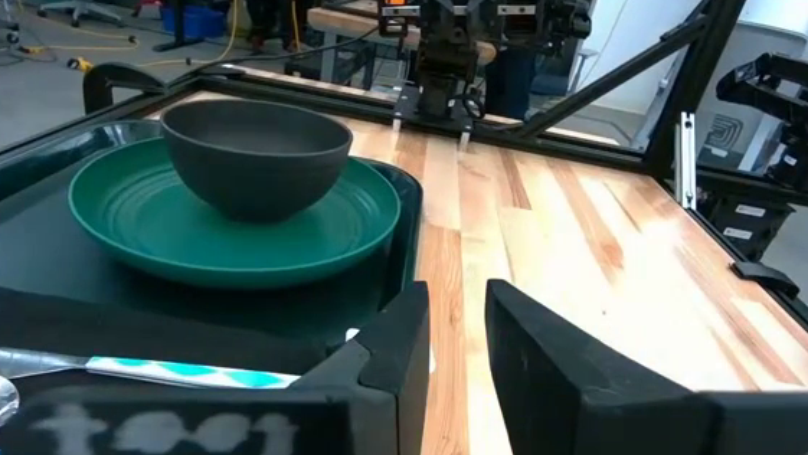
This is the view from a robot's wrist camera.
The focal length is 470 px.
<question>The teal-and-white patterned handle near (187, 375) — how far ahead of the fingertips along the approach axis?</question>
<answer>111 millimeters</answer>
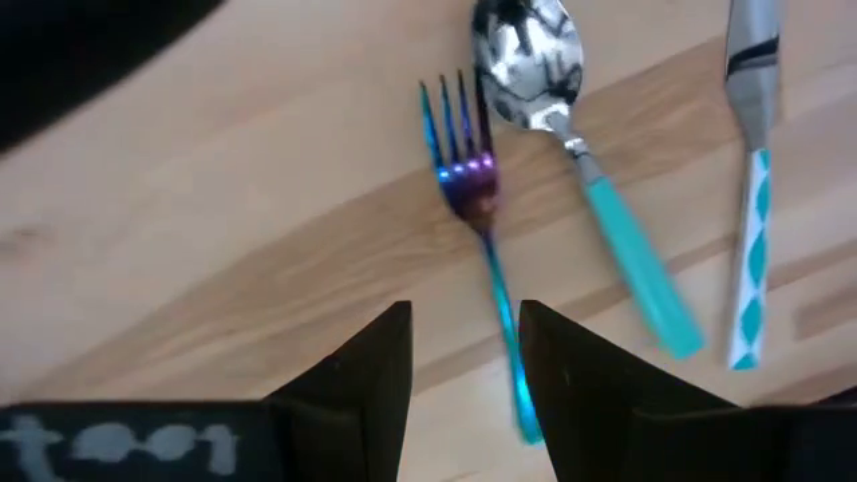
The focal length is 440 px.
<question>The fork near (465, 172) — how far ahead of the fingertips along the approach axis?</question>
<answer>89 millimeters</answer>
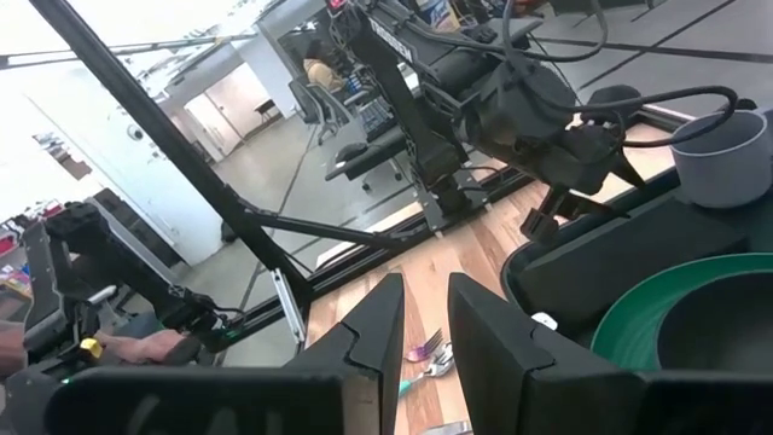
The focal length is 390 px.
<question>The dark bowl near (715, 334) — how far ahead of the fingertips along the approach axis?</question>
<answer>172 millimeters</answer>
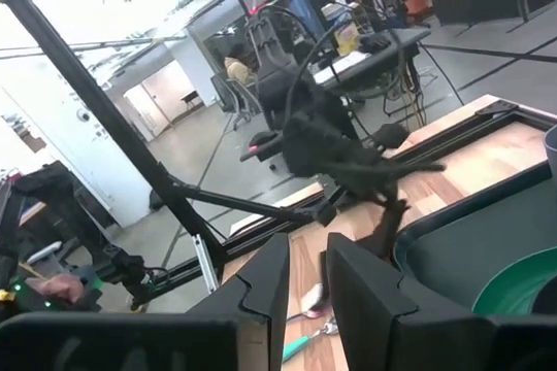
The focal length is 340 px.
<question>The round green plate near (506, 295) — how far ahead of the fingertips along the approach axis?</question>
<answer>220 millimeters</answer>
